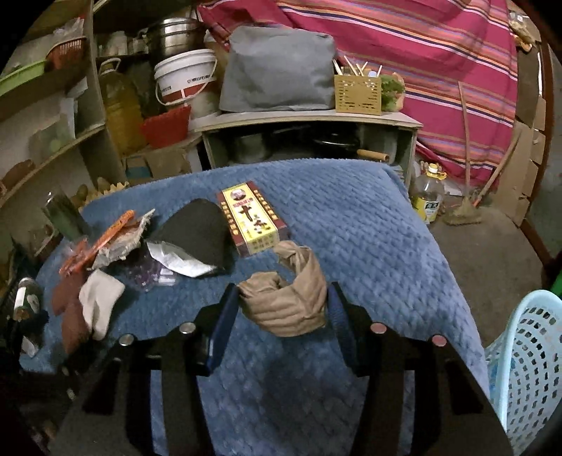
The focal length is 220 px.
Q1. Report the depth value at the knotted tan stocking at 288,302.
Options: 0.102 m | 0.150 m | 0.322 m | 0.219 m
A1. 0.102 m

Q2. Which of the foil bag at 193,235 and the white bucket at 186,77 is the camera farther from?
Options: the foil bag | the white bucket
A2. the white bucket

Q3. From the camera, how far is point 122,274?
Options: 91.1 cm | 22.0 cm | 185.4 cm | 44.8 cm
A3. 22.0 cm

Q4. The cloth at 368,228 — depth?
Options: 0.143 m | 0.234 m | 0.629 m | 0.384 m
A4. 0.234 m

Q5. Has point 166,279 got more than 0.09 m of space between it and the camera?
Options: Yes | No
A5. Yes

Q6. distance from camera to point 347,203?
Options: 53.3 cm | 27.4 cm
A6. 27.4 cm

